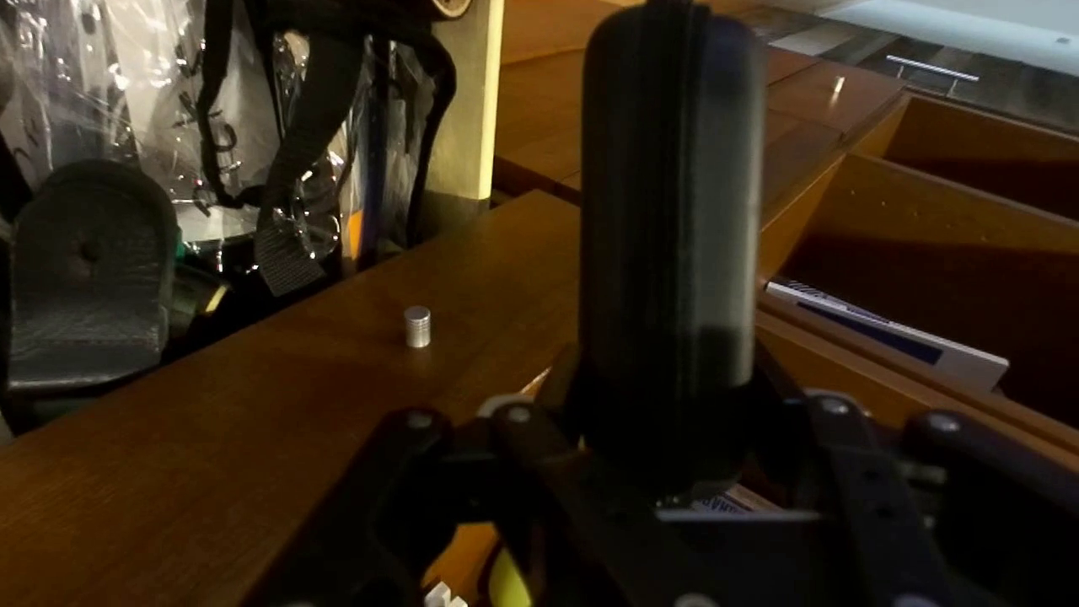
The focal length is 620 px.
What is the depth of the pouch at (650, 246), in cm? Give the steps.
Physical size ≈ 4.0 cm
Opposite edges: (580, 244), (756, 251)
Size in the image = √((756 − 580)² + (251 − 244)²) = 176 px
Depth = focal length × physical size / size in the image = 620 × 4.0 / 176 = 14.1 cm
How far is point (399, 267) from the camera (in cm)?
34.1
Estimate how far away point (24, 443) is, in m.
0.223
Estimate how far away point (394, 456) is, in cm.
10.8
